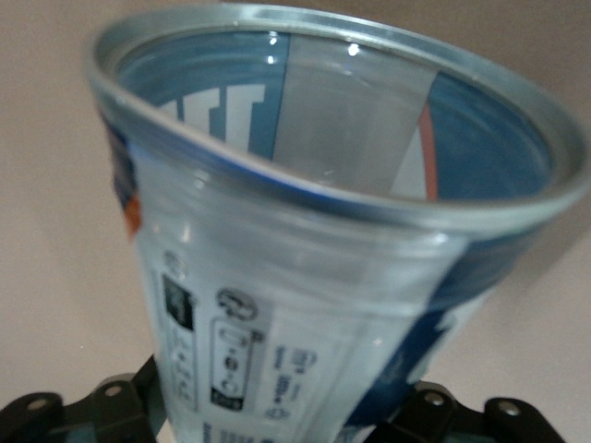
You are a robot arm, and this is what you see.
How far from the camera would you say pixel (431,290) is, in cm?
9.4cm
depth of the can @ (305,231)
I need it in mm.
65mm
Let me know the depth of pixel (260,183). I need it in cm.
6.7cm
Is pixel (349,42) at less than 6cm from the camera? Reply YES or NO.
NO
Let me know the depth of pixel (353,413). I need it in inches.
3.1in
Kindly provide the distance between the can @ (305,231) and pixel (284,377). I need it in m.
0.027m
